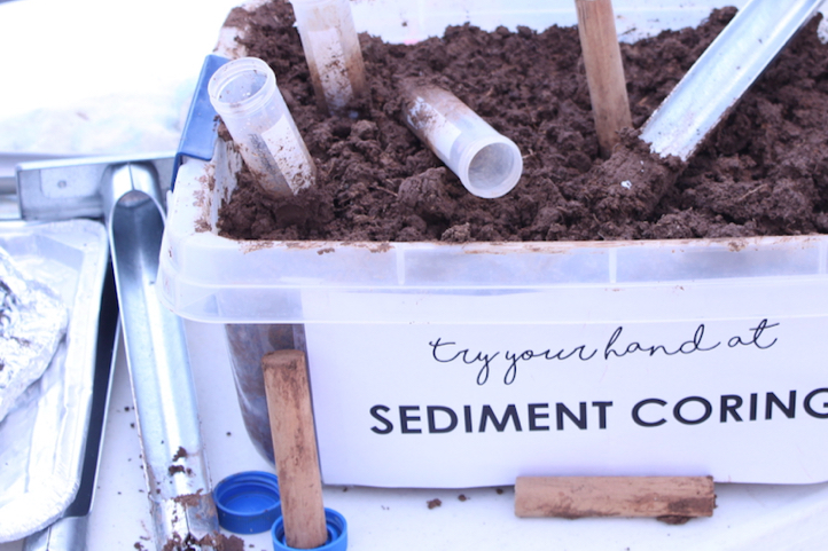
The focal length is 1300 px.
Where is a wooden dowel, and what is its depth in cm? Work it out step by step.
Location: (614, 497)
Endpoints: (515, 497), (715, 497)
Apparent span = 715 - 515 = 200 px
Actual span ≈ 9.6 cm
Depth = focal length * actual span / apparent span = 1300 * 9.6 / 200 = 62.4 cm
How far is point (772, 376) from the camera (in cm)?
60.5
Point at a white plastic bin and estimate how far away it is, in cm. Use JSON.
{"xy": [624, 273], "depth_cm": 56.3}
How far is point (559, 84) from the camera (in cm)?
73.6
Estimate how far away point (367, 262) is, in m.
0.561
